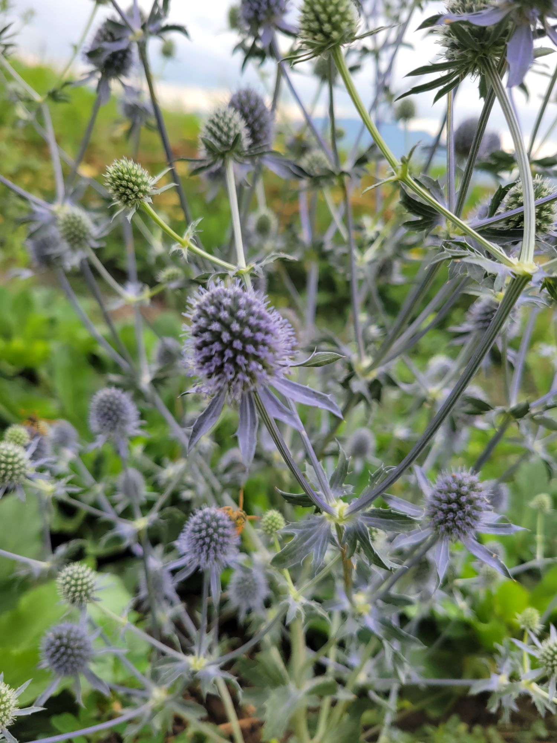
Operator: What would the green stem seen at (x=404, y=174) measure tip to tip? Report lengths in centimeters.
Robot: close to 5.2 cm
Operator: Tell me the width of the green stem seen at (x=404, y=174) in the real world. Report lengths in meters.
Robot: Looks like 0.002 m.
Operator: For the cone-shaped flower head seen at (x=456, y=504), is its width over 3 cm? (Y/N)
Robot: N.
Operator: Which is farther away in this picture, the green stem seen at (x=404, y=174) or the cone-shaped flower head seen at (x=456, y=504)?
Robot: My answer is the cone-shaped flower head.
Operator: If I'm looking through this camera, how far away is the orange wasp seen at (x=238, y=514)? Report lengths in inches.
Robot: It's 6.3 in away.
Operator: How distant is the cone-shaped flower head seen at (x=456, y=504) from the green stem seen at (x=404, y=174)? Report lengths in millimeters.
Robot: Somewhere around 72 mm.
